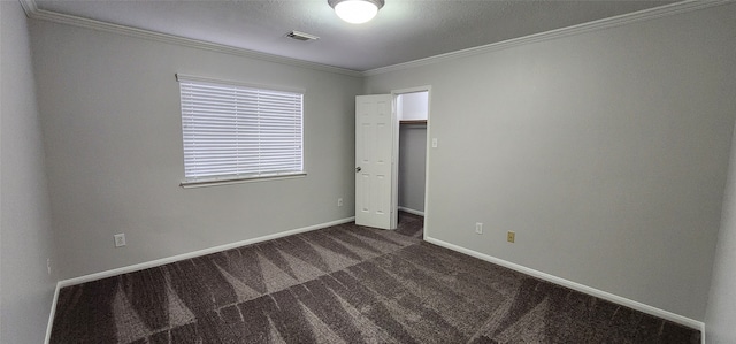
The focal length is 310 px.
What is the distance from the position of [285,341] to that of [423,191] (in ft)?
12.0

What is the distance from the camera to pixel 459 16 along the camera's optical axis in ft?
8.00

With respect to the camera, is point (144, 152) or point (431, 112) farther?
point (431, 112)

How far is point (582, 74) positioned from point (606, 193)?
104cm

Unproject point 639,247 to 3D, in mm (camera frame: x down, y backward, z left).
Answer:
(604, -2457, -2163)

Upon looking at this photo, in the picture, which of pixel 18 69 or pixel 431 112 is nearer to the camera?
pixel 18 69

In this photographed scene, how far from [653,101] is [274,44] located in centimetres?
337

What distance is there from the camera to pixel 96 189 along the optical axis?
2.78m

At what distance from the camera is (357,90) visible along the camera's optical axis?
4727 millimetres

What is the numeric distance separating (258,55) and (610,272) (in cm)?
411

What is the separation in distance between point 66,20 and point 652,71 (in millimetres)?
4635

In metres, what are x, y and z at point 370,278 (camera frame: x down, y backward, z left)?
(1.03, -2.96, -0.03)

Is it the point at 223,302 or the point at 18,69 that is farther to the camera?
the point at 223,302

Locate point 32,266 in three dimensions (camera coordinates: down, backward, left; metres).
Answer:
(0.56, -1.83, 1.98)

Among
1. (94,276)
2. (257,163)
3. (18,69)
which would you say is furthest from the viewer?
(257,163)

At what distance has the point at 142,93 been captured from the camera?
2943 millimetres

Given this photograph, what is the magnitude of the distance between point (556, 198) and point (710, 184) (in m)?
0.98

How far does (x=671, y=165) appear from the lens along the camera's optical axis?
2293mm

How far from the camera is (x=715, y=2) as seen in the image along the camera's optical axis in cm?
205

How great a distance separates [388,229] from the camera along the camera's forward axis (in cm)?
445

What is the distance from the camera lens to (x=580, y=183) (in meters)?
2.73

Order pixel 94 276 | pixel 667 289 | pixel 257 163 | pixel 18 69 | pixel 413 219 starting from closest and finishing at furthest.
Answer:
1. pixel 18 69
2. pixel 667 289
3. pixel 94 276
4. pixel 257 163
5. pixel 413 219

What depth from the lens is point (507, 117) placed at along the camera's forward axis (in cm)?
316
